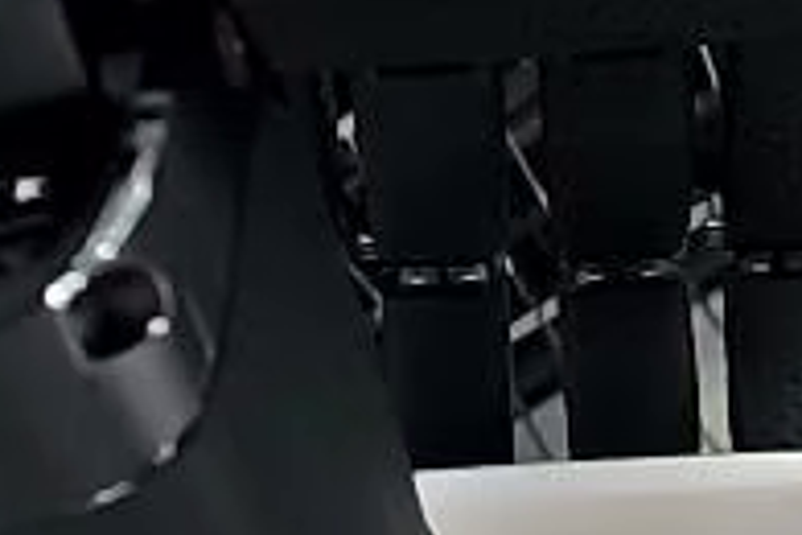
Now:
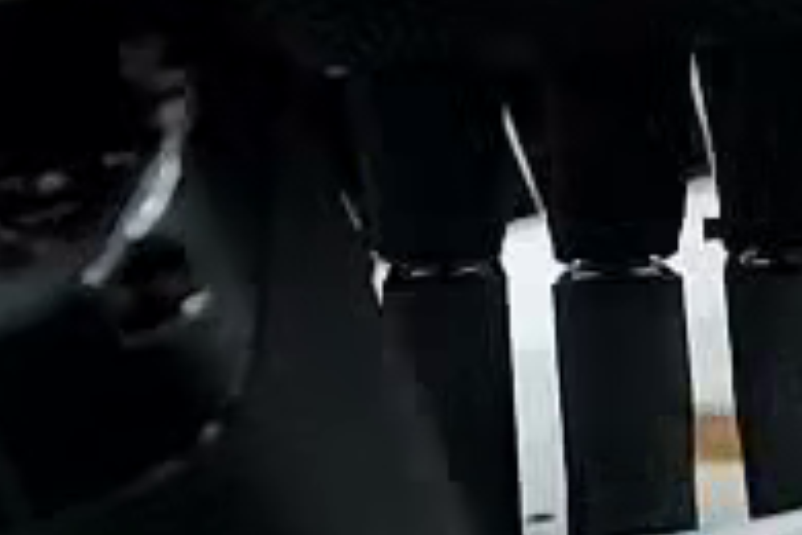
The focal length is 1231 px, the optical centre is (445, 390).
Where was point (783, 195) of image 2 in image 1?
on the gripper
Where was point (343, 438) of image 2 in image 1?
on the gripper
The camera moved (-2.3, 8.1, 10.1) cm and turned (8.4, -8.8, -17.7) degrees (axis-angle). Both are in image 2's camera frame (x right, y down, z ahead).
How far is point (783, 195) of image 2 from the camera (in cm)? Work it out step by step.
In image 1: it moves with the camera, so can't triangulate
Estimated depth ~ 12.7 cm
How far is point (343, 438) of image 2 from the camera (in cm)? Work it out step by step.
In image 1: it moves with the camera, so can't triangulate
Estimated depth ~ 6.6 cm
